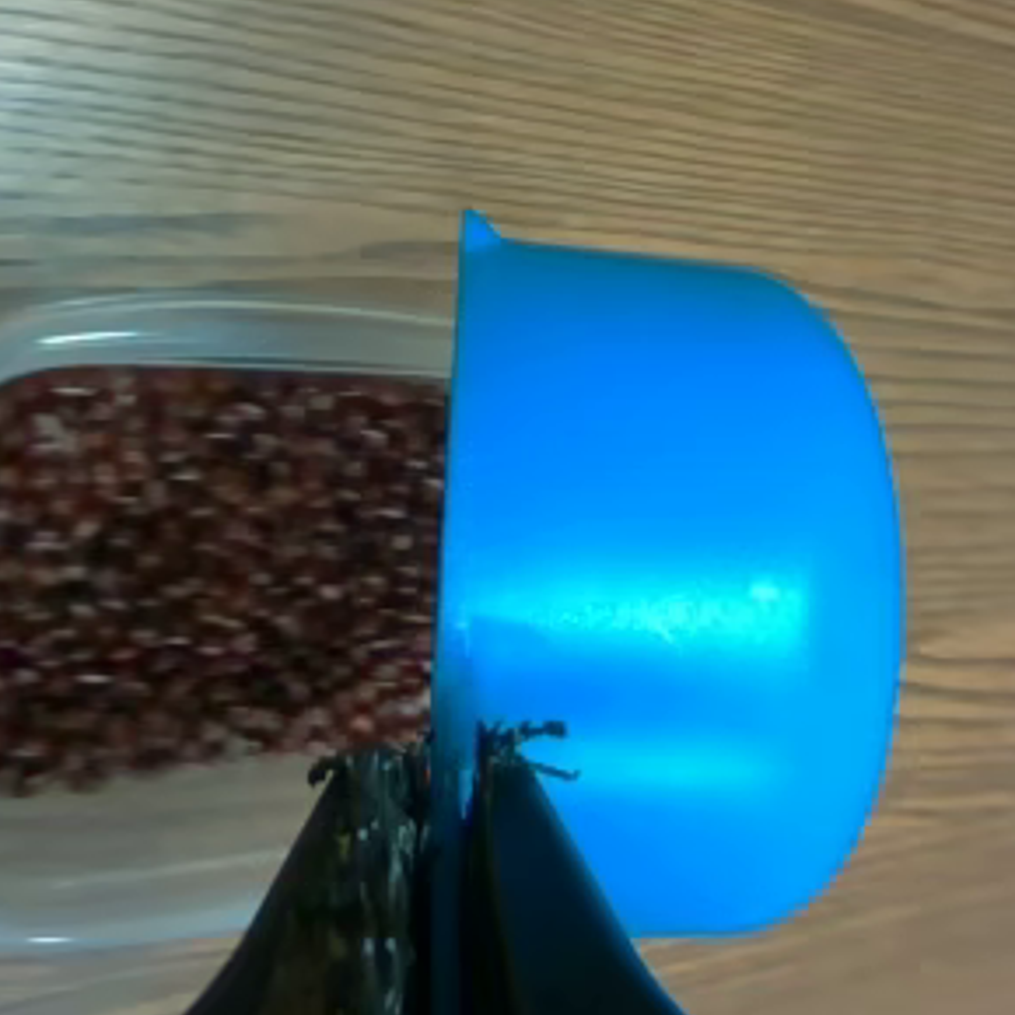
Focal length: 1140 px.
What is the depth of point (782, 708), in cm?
9.9
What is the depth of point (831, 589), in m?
0.101
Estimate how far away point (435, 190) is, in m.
0.298
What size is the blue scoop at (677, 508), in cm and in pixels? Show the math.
Real size ≈ 6.6 cm
Edges: (652, 933), (692, 263)
Size in the image = √((692 - 652)² + (933 - 263)²) = 671 px
